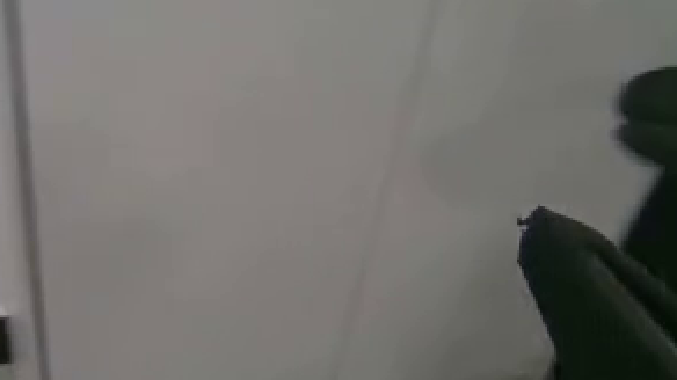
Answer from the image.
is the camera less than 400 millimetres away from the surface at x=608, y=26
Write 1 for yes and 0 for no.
0
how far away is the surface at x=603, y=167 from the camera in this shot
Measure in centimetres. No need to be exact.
57 centimetres.
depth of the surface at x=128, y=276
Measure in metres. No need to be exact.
0.43 metres.
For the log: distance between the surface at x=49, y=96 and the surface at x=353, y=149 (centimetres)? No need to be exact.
18 centimetres.
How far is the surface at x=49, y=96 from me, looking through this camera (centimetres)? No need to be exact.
34 centimetres.
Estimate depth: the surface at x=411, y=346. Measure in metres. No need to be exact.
0.61 metres.
